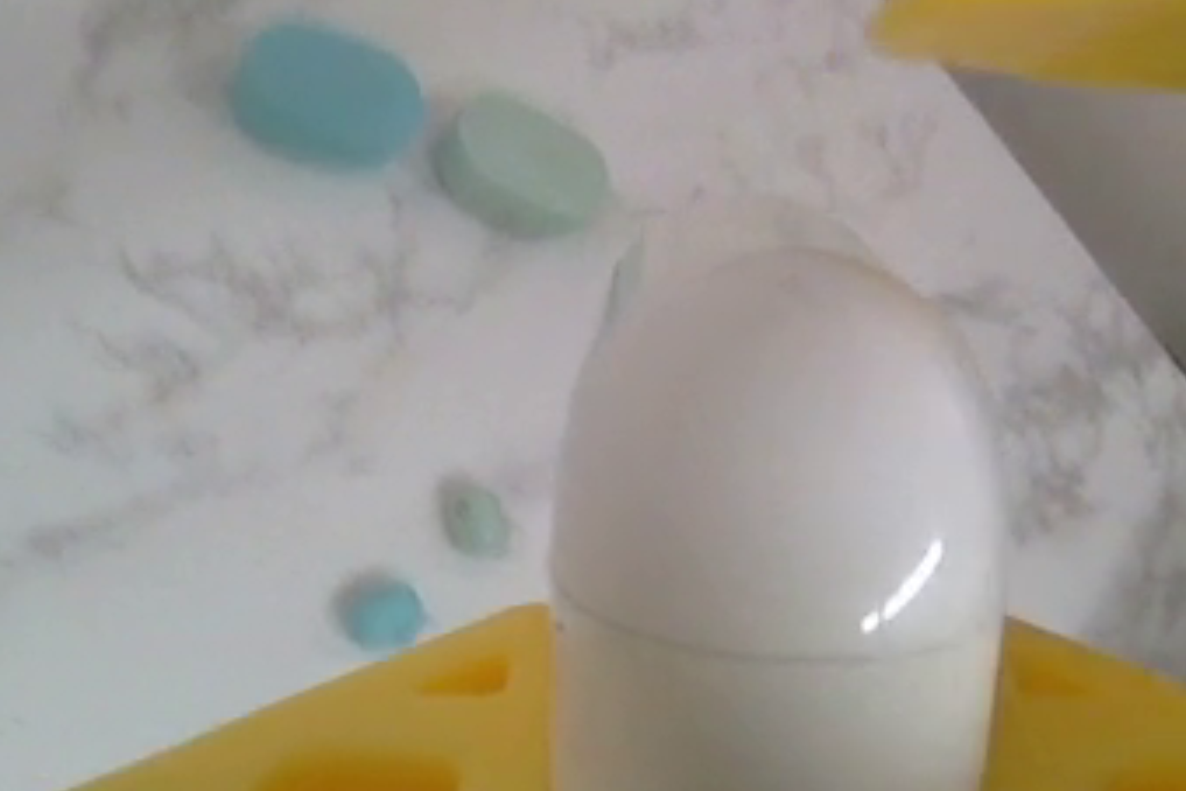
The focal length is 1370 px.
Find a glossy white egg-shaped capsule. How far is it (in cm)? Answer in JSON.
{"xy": [778, 488], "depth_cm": 5.5}
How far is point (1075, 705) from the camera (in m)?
0.072
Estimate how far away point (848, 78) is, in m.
0.642
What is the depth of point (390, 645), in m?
0.383
